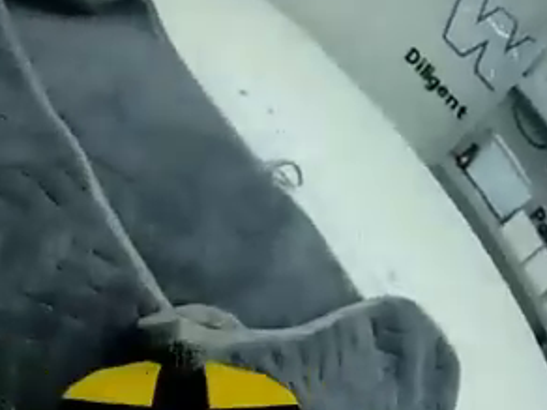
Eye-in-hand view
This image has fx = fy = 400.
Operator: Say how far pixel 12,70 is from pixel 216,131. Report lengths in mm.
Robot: 149 mm
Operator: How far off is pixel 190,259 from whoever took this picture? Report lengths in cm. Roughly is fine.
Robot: 19 cm
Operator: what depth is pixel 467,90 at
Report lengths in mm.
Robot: 2205 mm
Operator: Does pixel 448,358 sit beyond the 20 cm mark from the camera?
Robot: Yep
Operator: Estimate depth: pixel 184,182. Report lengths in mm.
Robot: 222 mm
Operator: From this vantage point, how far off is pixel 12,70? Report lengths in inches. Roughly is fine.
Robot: 7 in
